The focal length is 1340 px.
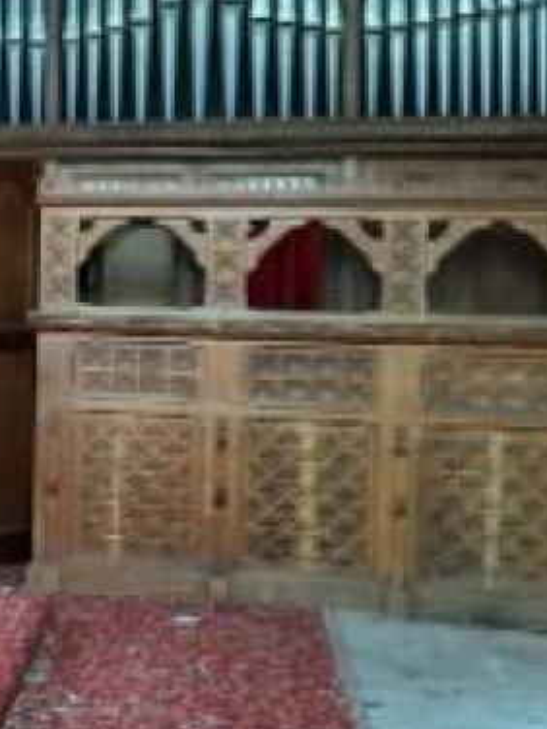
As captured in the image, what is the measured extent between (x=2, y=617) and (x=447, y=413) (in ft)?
5.54

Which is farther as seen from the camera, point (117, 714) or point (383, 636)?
point (383, 636)

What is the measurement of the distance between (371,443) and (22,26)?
2.18 metres

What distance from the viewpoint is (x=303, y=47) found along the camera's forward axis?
5035 millimetres

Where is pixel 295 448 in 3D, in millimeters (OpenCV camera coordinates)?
(79, 299, 4797)

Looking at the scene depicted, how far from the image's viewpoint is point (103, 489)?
4.92 metres

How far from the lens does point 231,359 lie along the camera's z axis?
15.8ft

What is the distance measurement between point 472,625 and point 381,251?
1.34 metres

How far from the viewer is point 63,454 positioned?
194 inches

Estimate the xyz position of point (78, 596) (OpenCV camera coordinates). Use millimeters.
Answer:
(-707, 838, 4890)

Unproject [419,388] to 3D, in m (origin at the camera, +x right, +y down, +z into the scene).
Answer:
(0.51, 0.08, 4.71)

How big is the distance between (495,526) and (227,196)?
1.49 meters

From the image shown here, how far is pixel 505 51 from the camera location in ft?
16.1

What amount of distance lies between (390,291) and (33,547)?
5.38 feet

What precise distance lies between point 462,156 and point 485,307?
61 centimetres

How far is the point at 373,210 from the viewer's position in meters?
4.67

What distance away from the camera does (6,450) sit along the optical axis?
5.75 m

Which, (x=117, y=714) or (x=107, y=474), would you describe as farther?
(x=107, y=474)

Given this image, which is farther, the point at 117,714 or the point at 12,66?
the point at 12,66

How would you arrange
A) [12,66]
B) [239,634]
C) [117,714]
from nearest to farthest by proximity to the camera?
[117,714] → [239,634] → [12,66]

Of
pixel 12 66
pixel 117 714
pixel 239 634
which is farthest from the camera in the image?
pixel 12 66

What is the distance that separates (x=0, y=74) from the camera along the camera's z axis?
17.4 ft

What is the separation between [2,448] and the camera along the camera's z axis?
5.73 meters
